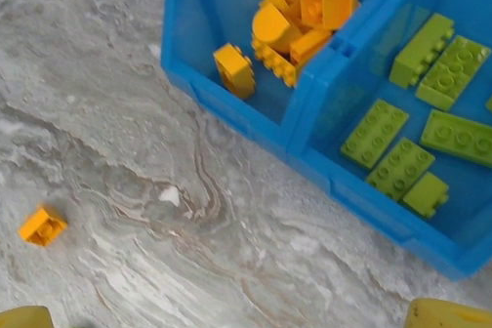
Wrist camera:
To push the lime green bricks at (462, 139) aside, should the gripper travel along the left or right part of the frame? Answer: right
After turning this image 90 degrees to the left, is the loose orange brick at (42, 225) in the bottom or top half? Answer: bottom
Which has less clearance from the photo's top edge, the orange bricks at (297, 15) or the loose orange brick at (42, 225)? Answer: the orange bricks
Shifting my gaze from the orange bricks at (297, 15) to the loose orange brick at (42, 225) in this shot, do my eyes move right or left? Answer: left
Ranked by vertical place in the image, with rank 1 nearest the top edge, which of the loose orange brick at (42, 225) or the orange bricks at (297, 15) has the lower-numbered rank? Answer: the orange bricks
